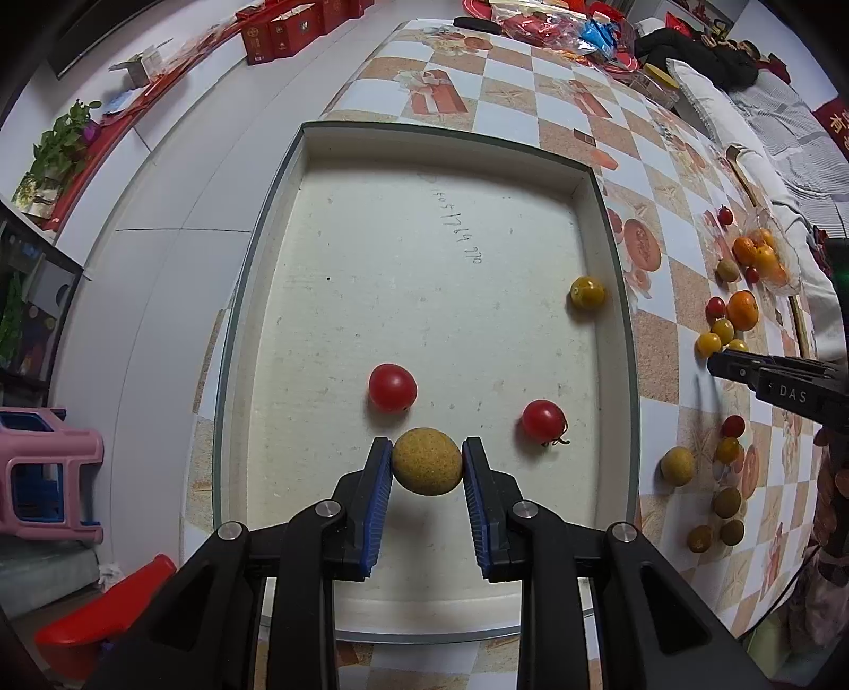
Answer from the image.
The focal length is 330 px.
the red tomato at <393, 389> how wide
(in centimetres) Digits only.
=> 2
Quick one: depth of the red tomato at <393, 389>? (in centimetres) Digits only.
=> 15
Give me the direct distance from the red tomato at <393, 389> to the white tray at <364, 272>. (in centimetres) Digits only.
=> 7
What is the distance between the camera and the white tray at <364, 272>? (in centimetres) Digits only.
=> 18
